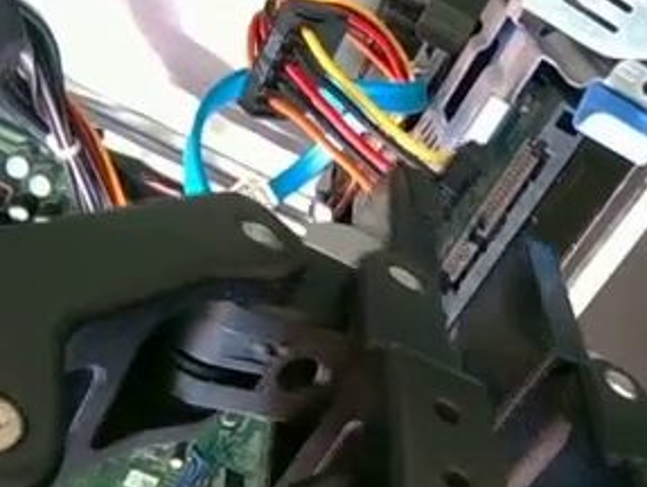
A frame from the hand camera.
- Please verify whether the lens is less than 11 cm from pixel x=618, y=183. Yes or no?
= No.
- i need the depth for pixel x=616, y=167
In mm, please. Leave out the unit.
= 185
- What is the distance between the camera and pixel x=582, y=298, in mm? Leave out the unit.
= 196
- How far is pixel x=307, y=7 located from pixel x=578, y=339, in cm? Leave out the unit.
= 8.3
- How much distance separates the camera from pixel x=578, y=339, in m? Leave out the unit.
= 0.128
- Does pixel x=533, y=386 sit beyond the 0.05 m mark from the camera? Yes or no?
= Yes.
